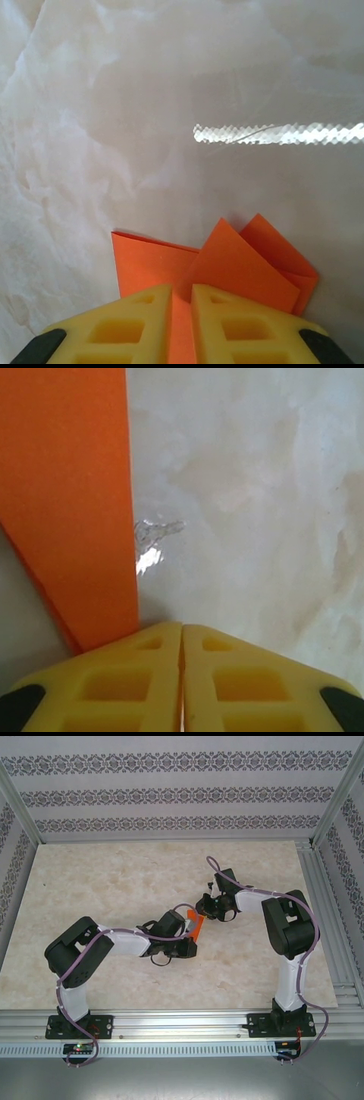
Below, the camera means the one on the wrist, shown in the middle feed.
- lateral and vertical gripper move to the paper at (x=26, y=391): 2.5 cm to the left, then 5.7 cm up
